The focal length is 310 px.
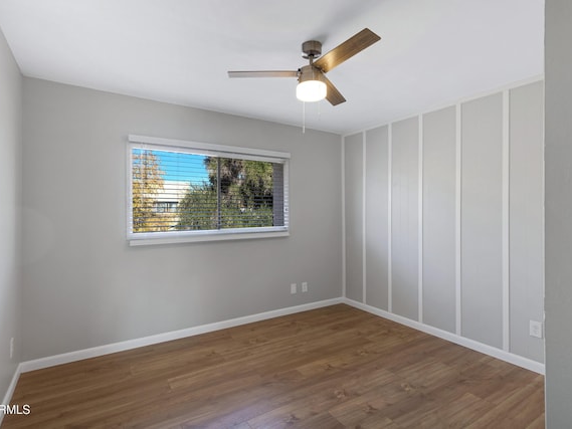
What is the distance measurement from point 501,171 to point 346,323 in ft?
7.23

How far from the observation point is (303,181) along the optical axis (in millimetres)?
4003

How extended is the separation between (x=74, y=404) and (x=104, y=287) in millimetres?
958

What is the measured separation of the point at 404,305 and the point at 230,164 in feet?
8.46

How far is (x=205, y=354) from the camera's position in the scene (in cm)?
280

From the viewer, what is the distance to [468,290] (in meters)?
3.02

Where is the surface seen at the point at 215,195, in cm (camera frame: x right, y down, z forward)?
(-78, -21, 340)

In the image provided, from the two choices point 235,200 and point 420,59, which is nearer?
point 420,59

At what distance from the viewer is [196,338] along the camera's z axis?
3144 mm

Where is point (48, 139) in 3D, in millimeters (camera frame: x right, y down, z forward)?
(-1971, -626, 2523)

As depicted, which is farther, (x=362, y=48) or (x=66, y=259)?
(x=66, y=259)

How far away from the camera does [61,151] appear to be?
8.45 ft

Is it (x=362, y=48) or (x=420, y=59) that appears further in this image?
(x=420, y=59)

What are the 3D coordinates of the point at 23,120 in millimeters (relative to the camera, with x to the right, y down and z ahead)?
(-2106, -759, 2434)

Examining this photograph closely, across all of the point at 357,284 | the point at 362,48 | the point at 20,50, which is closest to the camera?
the point at 362,48

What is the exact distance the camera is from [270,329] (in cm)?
340

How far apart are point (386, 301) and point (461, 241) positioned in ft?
3.91

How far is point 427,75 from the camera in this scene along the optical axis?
8.29ft

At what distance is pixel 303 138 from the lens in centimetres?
400

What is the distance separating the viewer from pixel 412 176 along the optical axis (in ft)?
11.4

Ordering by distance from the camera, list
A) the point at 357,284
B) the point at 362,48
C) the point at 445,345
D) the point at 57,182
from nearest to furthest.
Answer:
the point at 362,48 → the point at 57,182 → the point at 445,345 → the point at 357,284

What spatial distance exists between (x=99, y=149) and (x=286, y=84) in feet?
5.79

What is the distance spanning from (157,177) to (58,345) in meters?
1.68
